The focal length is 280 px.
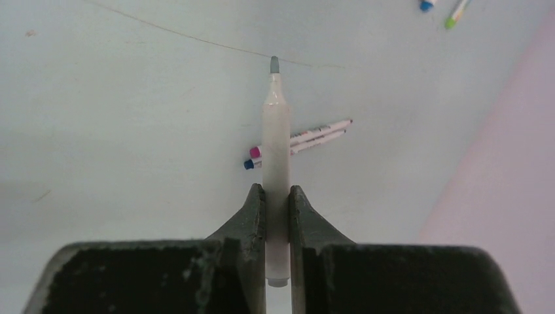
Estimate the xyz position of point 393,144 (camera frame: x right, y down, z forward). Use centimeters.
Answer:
(16.5, -1.9, 40.8)

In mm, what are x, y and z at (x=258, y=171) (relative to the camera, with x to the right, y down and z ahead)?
(-24, 16, 308)

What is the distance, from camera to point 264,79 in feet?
0.860

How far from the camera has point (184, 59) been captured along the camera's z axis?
0.221 m

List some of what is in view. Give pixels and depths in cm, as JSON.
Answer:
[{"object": "white pen", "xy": [276, 131], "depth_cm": 12.3}]

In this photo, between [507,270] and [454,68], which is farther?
[507,270]

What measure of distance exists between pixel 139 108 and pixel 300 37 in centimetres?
15.4

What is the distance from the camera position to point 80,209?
0.234m

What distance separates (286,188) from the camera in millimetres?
130

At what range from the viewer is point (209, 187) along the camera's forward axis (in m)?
0.287

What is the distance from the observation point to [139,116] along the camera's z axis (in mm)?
224

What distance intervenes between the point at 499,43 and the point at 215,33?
44.1cm

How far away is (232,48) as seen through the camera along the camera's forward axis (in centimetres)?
23.6

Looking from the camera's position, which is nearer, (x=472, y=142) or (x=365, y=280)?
(x=365, y=280)

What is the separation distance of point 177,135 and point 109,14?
0.328ft

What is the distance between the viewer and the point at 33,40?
0.174 m

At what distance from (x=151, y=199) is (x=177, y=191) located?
0.95 inches

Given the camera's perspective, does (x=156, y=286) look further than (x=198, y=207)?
No
